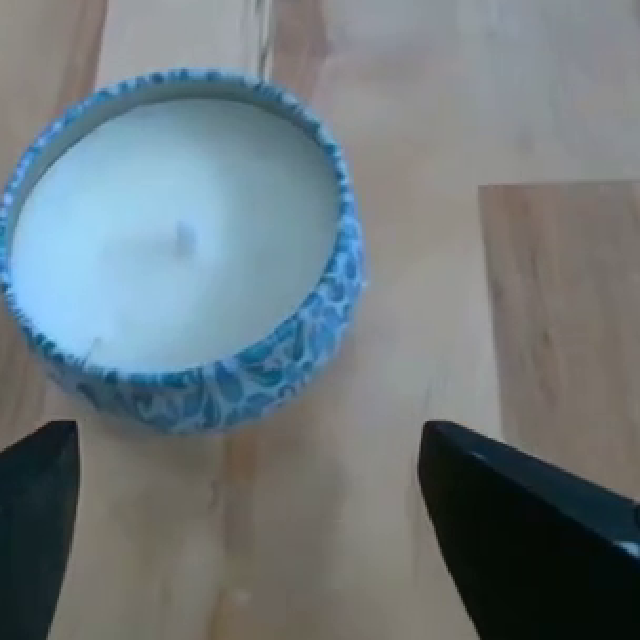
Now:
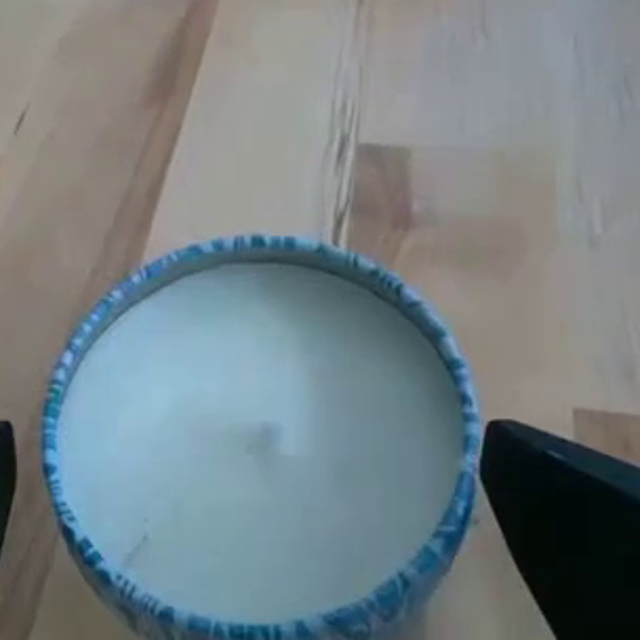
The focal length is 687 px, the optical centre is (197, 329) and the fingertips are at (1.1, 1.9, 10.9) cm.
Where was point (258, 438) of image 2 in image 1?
[178, 239]
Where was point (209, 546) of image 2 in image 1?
[146, 329]
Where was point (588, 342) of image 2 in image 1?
[489, 127]
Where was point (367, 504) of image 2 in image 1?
[272, 273]
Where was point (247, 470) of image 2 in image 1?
[176, 269]
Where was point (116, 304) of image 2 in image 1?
[45, 149]
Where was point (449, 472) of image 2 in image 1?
[328, 233]
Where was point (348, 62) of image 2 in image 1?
out of view
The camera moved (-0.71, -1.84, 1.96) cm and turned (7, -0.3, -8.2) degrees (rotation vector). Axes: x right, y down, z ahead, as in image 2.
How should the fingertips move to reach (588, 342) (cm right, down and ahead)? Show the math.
Match in image 1: (489, 127)
Lens distortion: small
Without the rotation = (489, 127) rotated by (-7, 0.3, 8.2) degrees = (506, 257)
Disparity in y = 257 − 342 = -85 px
Pixels from centre = 257 − 329 = -72 px
Depth = (focal length × move down − pixels from centre × move ahead) ÷ disparity = (687 × (-1.84) − (-72) × 1.96) ÷ (-85) = (-1264.08 − (-141.12)) ÷ (-85) = -1122.96 ÷ (-85) = 13.2 cm
Right of the camera = (x − centre x) × depth ÷ focal length = (588 − 197) × 13.2 ÷ 687 = 7.5 cm
Down from the camera = (y − centre y) × depth ÷ focal length = (342 − 329) × 13.2 ÷ 687 = 0.2 cm
Offset = (right, down, depth) − fingertips = (7.5, 0.2, 13.2) − (1.1, 1.9, 10.9) = (6.4, -1.7, 2.3) cm
Would closing now pinch that exact spot? no
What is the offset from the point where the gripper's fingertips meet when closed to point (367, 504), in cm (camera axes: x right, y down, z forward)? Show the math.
Match in image 1: (272, 273)
Lens distortion: small
Without the rotation = (272, 273) rotated by (-7, 0.3, 8.2) degrees = (277, 368)
Disparity in y = 368 − 504 = -136 px
Pixels from centre = 368 − 329 = 39 px
Depth = (focal length × move down − pixels from centre × move ahead) ÷ disparity = (687 × (-1.84) − 39 × 1.96) ÷ (-136) = (-1264.08 − 76.44) ÷ (-136) = -1340.52 ÷ (-136) = 9.9 cm
Right of the camera = (x − centre x) × depth ÷ focal length = (367 − 197) × 9.9 ÷ 687 = 2.4 cm
Down from the camera = (y − centre y) × depth ÷ focal length = (504 − 329) × 9.9 ÷ 687 = 2.5 cm
Offset = (right, down, depth) − fingertips = (2.4, 2.5, 9.9) − (1.1, 1.9, 10.9) = (1.3, 0.6, -1.0) cm
Would closing now pinch that exact spot? yes
